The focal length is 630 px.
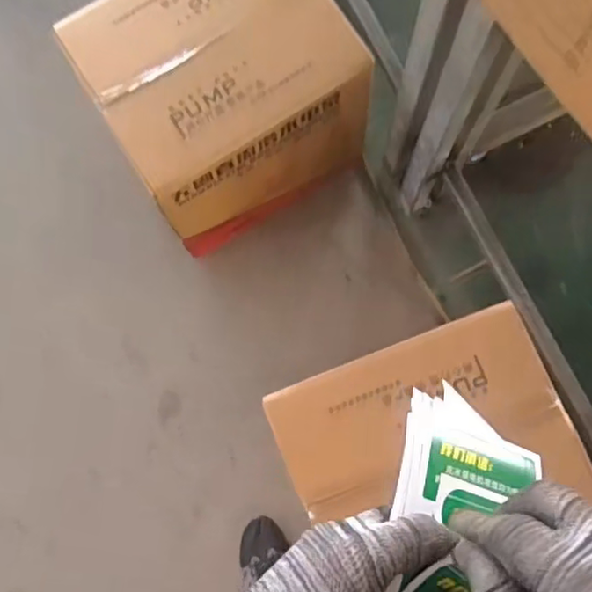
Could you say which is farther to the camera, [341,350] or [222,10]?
[341,350]

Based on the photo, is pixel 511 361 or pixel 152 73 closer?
pixel 511 361

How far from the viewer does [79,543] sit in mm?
1287

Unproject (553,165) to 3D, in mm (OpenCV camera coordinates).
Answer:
(553, -272, 1387)

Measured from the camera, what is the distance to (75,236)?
4.915 feet

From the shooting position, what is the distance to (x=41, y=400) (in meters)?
1.408

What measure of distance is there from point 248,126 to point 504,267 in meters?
0.547

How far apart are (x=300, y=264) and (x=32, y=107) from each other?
30.34 inches

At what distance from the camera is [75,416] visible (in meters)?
1.380

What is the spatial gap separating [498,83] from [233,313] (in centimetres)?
66.2

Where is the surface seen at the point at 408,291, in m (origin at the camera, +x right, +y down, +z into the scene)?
(0.247, -0.005, 1.387)

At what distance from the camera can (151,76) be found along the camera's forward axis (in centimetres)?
113.9

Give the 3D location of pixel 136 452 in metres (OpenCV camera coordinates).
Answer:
(-0.339, 0.336, 1.320)

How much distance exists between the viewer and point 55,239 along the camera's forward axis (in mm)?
1513

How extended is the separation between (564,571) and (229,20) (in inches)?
43.99

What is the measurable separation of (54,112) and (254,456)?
96.2cm

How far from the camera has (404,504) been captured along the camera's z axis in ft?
1.048

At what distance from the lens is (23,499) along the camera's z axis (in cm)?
135.8

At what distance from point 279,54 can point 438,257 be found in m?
0.537

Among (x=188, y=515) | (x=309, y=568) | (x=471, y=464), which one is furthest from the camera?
(x=188, y=515)

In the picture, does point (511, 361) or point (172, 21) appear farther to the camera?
point (172, 21)

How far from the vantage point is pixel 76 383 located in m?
1.401

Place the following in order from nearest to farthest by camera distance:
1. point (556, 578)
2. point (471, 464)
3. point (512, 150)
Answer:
point (556, 578) → point (471, 464) → point (512, 150)
